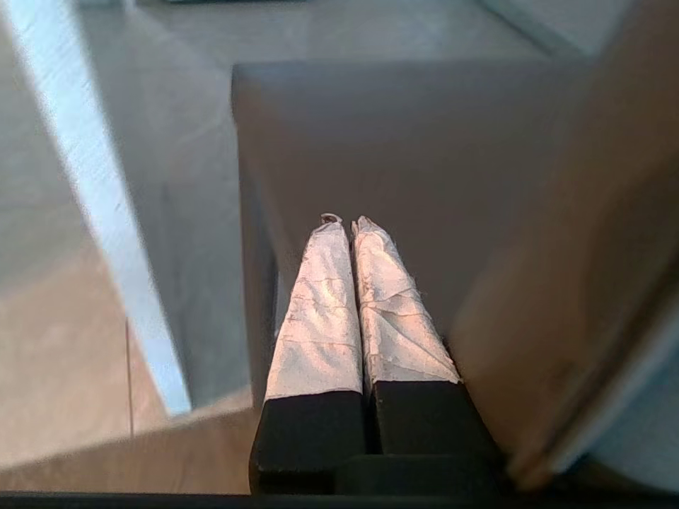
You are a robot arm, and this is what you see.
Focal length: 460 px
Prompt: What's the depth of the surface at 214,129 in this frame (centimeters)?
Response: 128.1 centimeters

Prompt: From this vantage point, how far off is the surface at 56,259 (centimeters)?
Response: 91.4 centimeters

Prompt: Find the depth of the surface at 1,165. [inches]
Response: 42.3 inches

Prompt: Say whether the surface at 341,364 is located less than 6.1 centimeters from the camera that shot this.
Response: No

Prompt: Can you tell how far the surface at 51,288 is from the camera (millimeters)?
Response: 863 millimeters

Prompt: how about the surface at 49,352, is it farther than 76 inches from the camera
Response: No

